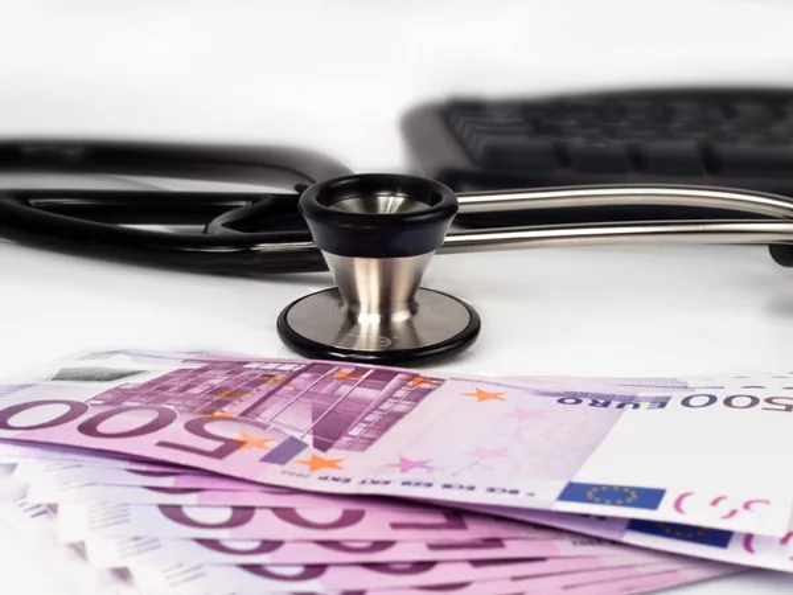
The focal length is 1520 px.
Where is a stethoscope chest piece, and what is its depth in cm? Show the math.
Position in the image: (378, 275)
Opposite edges: (376, 175), (381, 362)
Size in pixels = √((381 − 376)² + (362 − 175)²) = 187 px
Real size ≈ 4.1 cm
Distance from the camera = focal length × real size / size in pixels = 1520 × 4.1 / 187 = 33.3 cm
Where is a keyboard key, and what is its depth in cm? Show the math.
Position in the image: (516, 152)
Opposite edges: (475, 150), (555, 156)
Size in pixels = √((555 − 475)² + (156 − 150)²) = 80 px
Real size ≈ 2.1 cm
Distance from the camera = focal length × real size / size in pixels = 1520 × 2.1 / 80 = 39.9 cm
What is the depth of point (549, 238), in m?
0.344
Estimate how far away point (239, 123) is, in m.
0.487
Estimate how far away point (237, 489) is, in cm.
27.1
